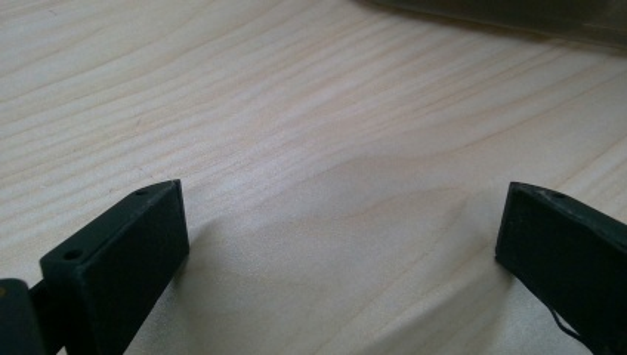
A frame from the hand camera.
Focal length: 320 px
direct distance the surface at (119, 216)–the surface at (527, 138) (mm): 129
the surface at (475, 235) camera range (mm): 100
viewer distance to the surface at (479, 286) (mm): 94
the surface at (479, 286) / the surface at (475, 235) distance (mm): 15
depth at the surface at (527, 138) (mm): 115
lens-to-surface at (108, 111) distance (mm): 124
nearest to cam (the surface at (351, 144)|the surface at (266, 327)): surface at (266, 327)
